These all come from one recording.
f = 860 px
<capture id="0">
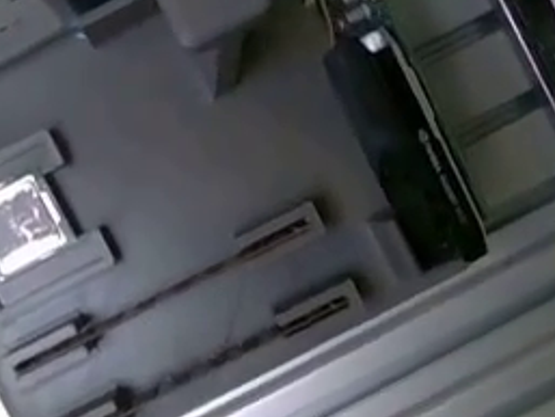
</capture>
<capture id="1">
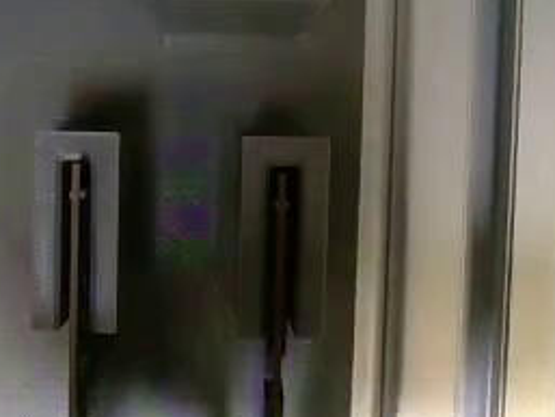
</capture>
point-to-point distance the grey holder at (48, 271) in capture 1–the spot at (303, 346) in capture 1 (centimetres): 5.6
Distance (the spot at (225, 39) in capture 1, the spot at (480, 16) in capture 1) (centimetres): 5.1
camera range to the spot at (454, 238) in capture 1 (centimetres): 17.6
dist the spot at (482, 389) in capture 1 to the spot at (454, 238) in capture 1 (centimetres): 3.2
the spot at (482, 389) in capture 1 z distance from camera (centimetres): 17.9
